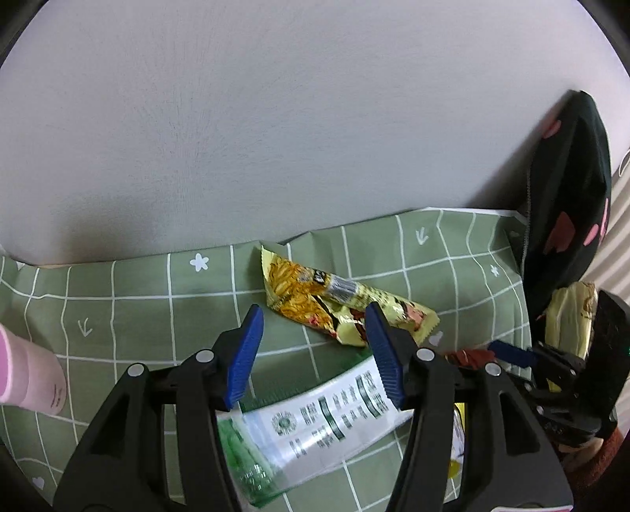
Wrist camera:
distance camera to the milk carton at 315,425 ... 112 millimeters
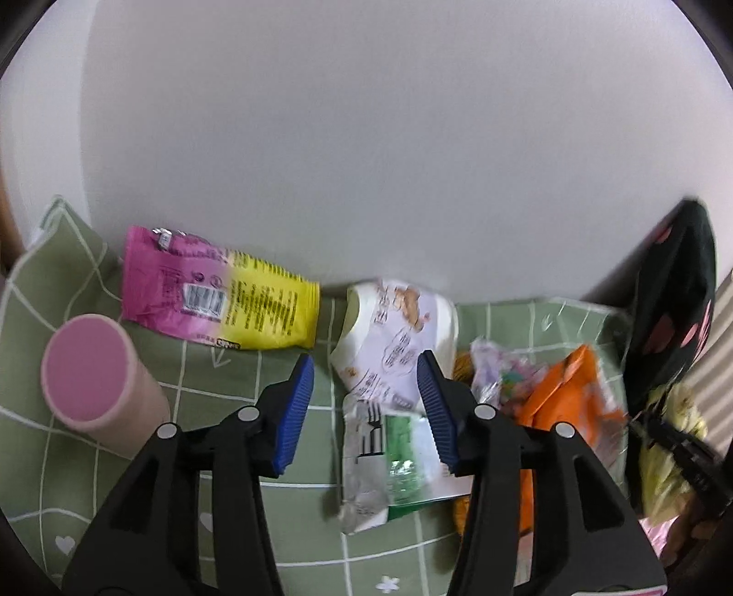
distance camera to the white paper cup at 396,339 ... 185 millimeters
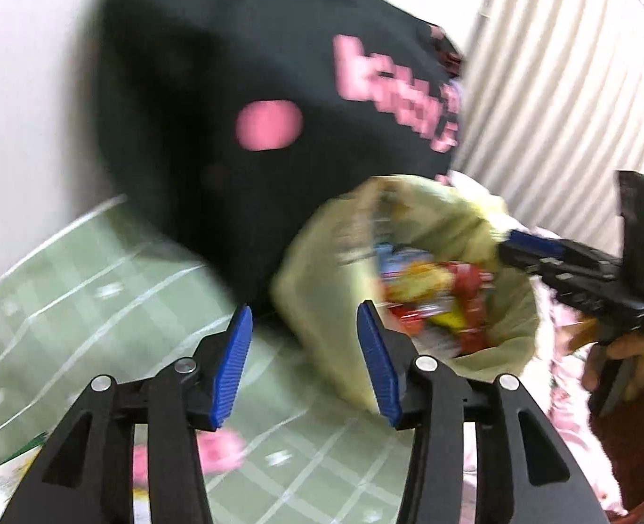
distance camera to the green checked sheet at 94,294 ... 173 millimeters
